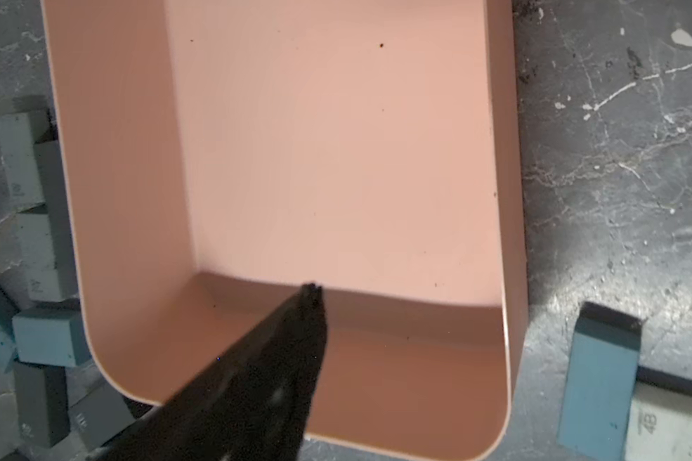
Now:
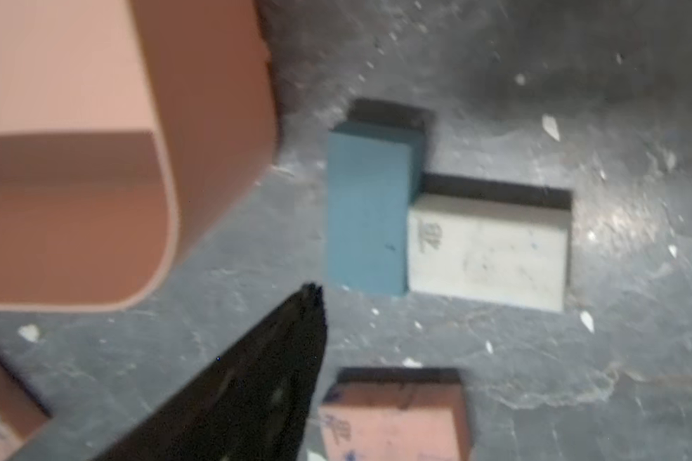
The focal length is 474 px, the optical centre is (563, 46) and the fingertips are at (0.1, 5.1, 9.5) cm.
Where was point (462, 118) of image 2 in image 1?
[671, 328]
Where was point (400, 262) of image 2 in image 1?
[621, 438]
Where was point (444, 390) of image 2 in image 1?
out of view
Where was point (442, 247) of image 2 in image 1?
[656, 433]
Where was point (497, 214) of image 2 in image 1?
out of view
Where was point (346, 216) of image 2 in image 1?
[581, 395]
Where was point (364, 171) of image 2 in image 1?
[601, 364]
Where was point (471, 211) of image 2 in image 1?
[680, 407]
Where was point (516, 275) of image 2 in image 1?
out of view
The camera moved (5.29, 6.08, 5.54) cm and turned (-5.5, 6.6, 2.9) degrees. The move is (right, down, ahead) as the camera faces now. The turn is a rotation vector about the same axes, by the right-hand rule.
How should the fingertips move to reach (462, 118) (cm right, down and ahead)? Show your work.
In image 1: (671, 328)
Lens distortion: small
With the camera's turn undone = (671, 328) rotated by (5.5, -6.6, -2.9) degrees = (623, 261)
Shift in x = 623 - 462 = 161 px
Pixels from centre = 623 - 563 = 60 px
Depth = (focal length * move right - pixels from centre * move ahead) / shift = (474 * 5.29 - 60 * 5.54) / 161 = (2507.46 - 332.4) / 161 = 2175.06 / 161 = 13.5 cm
Right of the camera: about -2.9 cm
Down from the camera: about 1.9 cm
From the fingertips = (right, down, depth) - fingertips = (-2.9, 1.9, 13.5) - (0.1, 5.1, 9.5) = (-3.0, -3.2, 4.0) cm
Would closing now pinch that exact spot? no
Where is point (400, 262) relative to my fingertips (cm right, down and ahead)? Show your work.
In image 1: (621, 438)
Lens distortion: small
With the camera's turn undone = (621, 438) rotated by (5.5, -6.6, -2.9) degrees = (581, 362)
Shift in x = 581 - 400 = 181 px
Pixels from centre = 581 - 563 = 18 px
Depth = (focal length * move right - pixels from centre * move ahead) / shift = (474 * 5.29 - 18 * 5.54) / 181 = (2507.46 - 99.72) / 181 = 2407.74 / 181 = 13.3 cm
Right of the camera: about -4.6 cm
Down from the camera: about 5.6 cm
From the fingertips = (right, down, depth) - fingertips = (-4.6, 5.6, 13.3) - (0.1, 5.1, 9.5) = (-4.7, 0.5, 3.8) cm
Would closing now pinch that exact spot? no
